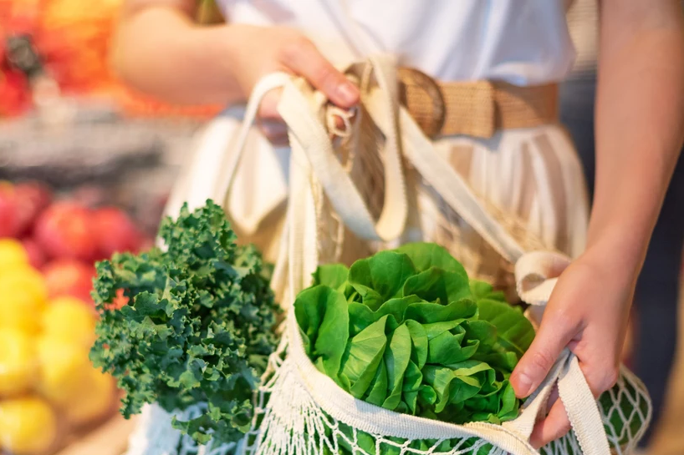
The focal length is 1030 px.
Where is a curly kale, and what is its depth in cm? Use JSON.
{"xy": [188, 323], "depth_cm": 82.6}
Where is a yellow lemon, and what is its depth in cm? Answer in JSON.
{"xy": [6, 361], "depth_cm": 107.5}
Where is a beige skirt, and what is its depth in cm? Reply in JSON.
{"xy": [486, 165], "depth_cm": 96.1}
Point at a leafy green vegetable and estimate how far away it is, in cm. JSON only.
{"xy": [410, 373], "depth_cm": 75.8}
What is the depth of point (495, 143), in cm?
96.0
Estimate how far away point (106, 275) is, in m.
0.873
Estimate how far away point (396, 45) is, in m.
0.941
